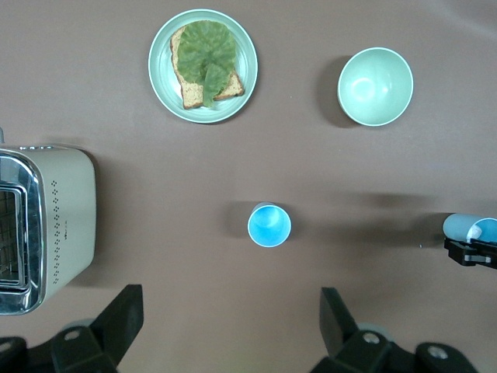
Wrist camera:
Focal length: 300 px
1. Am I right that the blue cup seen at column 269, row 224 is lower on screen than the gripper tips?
No.
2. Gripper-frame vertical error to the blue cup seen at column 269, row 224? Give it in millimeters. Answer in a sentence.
The up/down offset of the blue cup seen at column 269, row 224 from the tool axis, in the gripper's own frame, is 47 mm down.
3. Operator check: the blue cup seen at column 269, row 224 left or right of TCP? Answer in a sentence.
From the hand's current position, the blue cup seen at column 269, row 224 is to the right.
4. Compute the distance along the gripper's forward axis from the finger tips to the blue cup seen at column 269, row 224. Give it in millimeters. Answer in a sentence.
Counting only the direction the gripper points, the blue cup seen at column 269, row 224 is ahead of the jaw tips by 440 mm.
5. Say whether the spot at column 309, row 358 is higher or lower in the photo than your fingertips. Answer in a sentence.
The spot at column 309, row 358 is lower in the photo.
